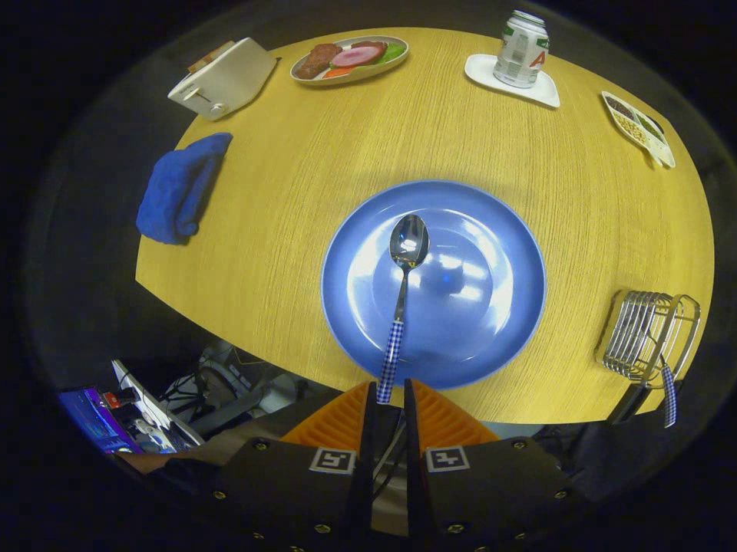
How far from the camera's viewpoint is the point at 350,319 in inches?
9.56

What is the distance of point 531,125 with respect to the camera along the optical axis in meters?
0.21

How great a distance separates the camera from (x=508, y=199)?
0.727 ft

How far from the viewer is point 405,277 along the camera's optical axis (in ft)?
0.78

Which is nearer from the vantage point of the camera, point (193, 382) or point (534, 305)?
point (534, 305)

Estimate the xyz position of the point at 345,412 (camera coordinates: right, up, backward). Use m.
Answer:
(-0.013, -0.074, -0.103)

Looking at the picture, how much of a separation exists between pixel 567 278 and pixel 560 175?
0.454ft

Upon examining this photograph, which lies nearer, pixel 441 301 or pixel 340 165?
pixel 441 301

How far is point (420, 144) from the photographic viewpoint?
24.8 centimetres

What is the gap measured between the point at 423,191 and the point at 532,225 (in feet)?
0.40

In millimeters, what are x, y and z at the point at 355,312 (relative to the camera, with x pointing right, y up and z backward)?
(-14, -41, -246)

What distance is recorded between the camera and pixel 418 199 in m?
0.23

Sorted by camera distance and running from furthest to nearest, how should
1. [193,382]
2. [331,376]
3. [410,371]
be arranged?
[193,382] → [331,376] → [410,371]

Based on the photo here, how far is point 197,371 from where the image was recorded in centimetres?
118.6

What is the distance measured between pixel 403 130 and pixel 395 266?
19.2 centimetres

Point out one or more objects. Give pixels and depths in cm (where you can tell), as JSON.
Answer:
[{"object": "spoon", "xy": [404, 264], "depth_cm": 23.4}, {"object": "checked-handled utensil", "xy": [669, 395]}, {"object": "wire cutlery holder", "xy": [645, 333]}, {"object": "blue plate", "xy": [494, 230], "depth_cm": 21.5}]

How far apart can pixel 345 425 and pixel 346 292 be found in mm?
165

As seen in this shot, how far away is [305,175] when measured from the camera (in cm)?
28.3
